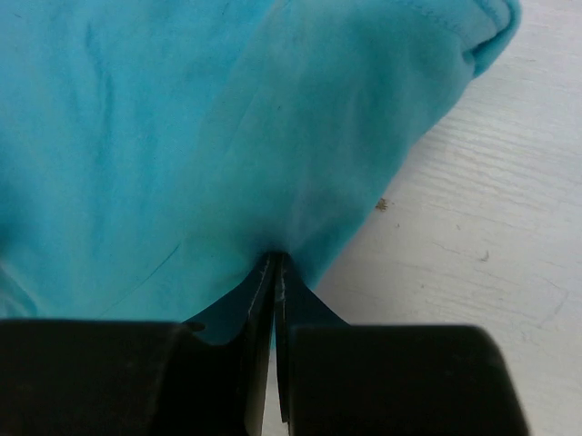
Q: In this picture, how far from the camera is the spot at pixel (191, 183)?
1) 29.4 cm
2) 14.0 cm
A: 2
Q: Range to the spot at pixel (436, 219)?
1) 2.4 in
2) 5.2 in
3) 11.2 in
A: 2
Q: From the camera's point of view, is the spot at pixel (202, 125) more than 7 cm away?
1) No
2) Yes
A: 2
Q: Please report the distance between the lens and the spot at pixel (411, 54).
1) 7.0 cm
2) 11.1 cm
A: 2
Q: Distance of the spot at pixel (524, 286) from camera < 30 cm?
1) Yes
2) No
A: 1
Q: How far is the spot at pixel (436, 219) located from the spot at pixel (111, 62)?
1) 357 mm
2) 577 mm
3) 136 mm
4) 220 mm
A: 3
